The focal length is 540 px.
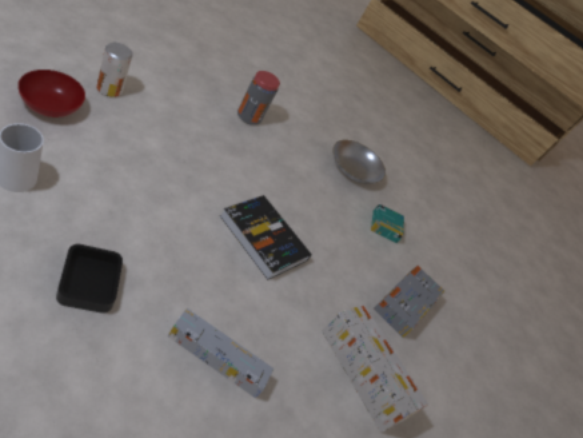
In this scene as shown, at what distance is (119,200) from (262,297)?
358 millimetres

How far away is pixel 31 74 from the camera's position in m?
1.16

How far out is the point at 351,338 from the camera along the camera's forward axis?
1.06 m

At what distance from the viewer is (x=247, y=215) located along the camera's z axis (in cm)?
120.2

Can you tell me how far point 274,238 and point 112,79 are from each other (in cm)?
54.6

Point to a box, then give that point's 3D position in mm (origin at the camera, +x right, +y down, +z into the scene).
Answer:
(387,223), at (241, 11, 1398)

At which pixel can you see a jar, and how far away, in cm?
(258, 98), 139.9 cm

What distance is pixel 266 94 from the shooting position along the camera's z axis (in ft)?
4.56

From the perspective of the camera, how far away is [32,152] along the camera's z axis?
3.104 ft

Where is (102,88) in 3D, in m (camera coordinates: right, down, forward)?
(-0.464, -0.318, 1.271)

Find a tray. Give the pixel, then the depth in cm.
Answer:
(90, 278), 95.9 cm

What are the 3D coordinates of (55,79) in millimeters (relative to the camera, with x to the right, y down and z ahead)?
(-554, -326, 1206)

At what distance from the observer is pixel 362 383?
1055 millimetres

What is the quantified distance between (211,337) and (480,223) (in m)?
1.00

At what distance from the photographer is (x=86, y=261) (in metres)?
0.98

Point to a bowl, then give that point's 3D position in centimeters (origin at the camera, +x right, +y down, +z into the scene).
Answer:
[51,92], at (-56.2, -29.5, 120.5)

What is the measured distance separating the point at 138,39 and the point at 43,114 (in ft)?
1.59

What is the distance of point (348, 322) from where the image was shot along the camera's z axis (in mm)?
1069
